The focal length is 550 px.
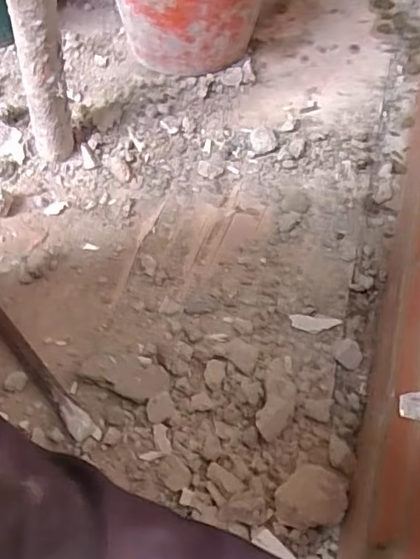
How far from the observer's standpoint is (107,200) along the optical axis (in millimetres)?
620

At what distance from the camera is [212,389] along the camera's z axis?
1.690 feet

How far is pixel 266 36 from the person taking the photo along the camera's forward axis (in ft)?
2.502

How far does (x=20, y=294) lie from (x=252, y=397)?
256 mm

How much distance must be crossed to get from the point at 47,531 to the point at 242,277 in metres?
0.408

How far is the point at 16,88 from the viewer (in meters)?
0.681

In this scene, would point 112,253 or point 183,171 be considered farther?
point 183,171

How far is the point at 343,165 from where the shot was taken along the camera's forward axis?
654 millimetres

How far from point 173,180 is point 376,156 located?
0.245m

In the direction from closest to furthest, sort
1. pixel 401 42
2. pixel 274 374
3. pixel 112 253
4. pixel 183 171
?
pixel 274 374 → pixel 112 253 → pixel 183 171 → pixel 401 42

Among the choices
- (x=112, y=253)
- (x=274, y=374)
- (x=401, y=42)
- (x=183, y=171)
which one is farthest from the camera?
(x=401, y=42)

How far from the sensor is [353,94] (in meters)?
0.713

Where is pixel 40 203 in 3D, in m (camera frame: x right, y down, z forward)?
(-0.195, -0.087, 0.614)

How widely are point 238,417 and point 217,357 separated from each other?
58 millimetres

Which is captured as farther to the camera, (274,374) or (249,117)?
(249,117)

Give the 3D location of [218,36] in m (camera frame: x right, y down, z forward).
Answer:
(0.009, -0.289, 0.649)

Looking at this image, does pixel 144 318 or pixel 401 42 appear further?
pixel 401 42

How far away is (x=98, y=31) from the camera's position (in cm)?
75.2

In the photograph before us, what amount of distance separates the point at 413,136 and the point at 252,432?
43.9 cm

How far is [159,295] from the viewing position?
563 millimetres

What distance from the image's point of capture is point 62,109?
57.4cm

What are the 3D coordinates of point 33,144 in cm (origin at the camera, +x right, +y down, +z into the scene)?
(-21.6, -16.6, 65.1)

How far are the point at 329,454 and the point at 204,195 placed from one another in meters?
0.305
